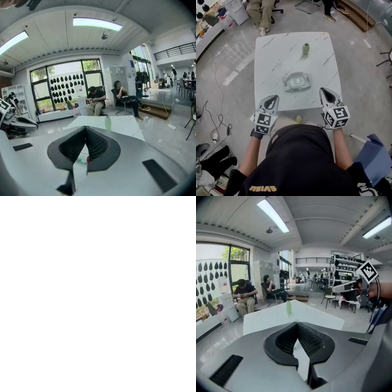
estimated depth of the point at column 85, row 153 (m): 0.26
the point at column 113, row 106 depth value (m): 2.74
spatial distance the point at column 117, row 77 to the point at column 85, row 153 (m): 2.78
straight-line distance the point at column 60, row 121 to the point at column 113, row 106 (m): 2.42
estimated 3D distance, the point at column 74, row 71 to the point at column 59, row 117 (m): 2.26
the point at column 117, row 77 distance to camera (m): 2.58
